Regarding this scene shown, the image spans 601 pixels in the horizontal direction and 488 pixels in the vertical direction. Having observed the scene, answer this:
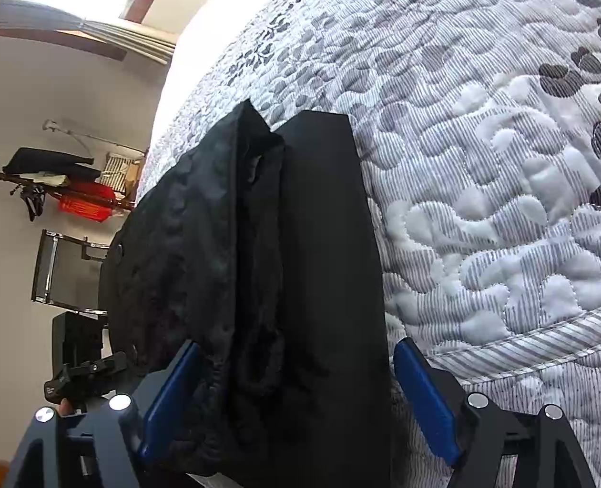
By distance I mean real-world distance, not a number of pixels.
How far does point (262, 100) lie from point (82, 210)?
6.948ft

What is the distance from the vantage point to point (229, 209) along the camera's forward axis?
11.1 cm

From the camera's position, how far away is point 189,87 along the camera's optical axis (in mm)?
660

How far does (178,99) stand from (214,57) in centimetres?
22.1

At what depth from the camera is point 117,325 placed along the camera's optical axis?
0.732 ft

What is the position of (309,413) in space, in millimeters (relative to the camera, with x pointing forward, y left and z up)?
(106, -4, -69)

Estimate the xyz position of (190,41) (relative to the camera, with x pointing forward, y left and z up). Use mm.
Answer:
(934, 446, 847)

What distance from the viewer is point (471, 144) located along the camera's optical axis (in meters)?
0.11

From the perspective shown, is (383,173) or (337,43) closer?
(383,173)

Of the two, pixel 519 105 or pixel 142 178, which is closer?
pixel 519 105

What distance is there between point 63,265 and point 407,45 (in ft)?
6.30

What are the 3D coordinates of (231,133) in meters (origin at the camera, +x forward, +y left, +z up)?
(0.123, 0.031, 0.050)

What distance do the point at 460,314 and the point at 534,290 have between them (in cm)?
3.5

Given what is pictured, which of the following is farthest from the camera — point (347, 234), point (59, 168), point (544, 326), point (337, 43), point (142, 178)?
point (59, 168)

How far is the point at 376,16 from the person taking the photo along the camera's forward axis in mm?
169

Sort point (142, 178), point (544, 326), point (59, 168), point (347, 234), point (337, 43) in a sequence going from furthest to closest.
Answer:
point (59, 168) → point (142, 178) → point (337, 43) → point (347, 234) → point (544, 326)

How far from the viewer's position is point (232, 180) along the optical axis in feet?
0.38

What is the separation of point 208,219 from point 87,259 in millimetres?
2082

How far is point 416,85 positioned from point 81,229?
7.948 ft

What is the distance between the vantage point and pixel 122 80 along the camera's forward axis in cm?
169.2

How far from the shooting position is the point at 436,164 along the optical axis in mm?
123

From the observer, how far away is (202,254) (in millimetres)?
115
